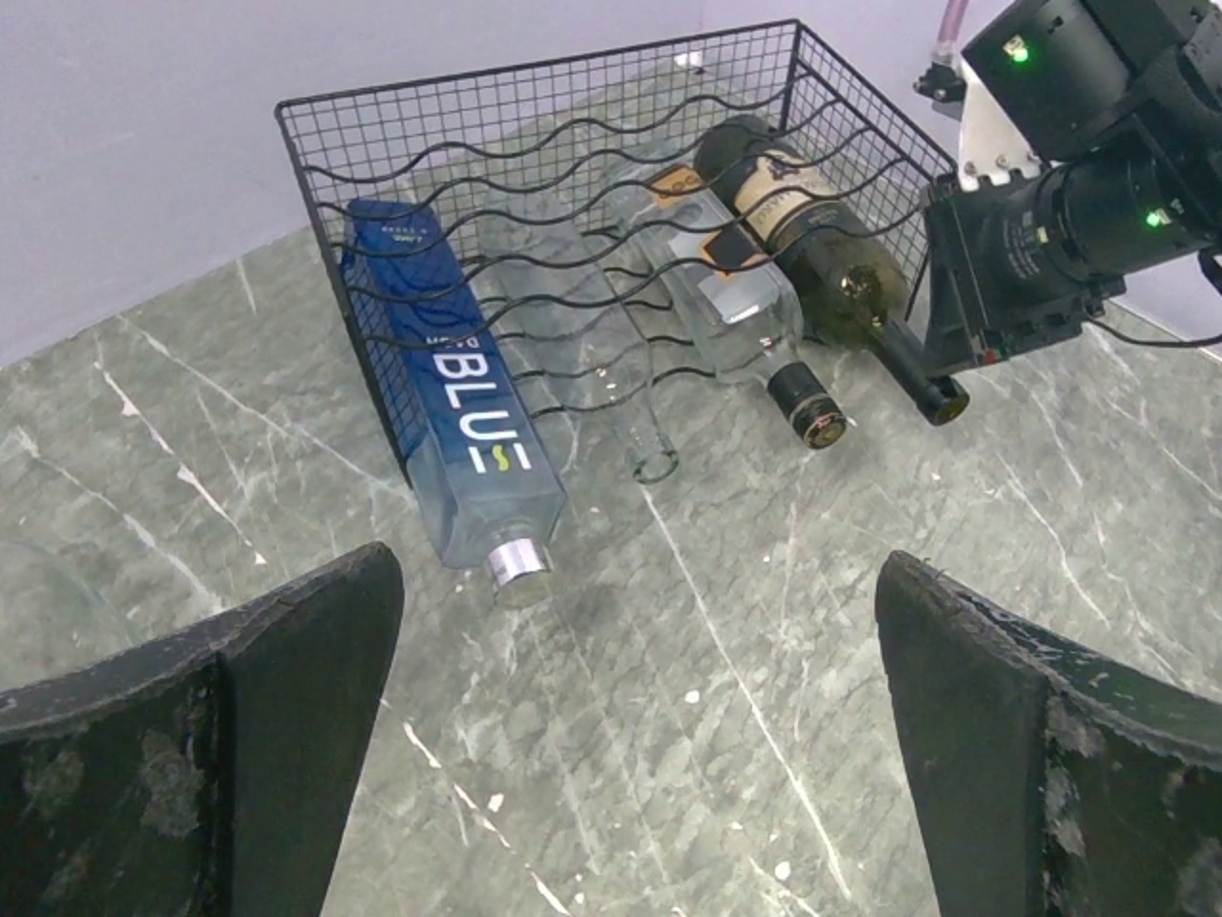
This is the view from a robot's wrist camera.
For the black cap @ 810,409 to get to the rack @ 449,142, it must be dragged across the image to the left.
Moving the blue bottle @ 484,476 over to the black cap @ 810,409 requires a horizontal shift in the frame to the right.
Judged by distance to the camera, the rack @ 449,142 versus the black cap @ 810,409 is farther.
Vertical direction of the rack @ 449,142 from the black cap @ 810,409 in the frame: up
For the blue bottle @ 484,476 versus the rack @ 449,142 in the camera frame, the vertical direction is down.
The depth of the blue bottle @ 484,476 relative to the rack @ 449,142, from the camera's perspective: closer.
